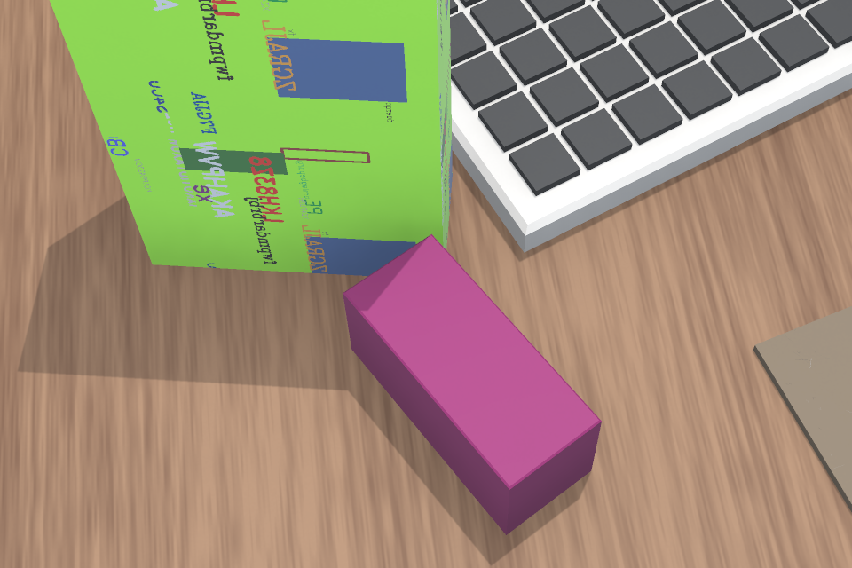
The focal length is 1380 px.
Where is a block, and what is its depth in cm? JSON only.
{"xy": [471, 382], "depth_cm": 37.1}
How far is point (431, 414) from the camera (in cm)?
38.0
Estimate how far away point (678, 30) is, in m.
0.45
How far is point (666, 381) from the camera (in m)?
0.41
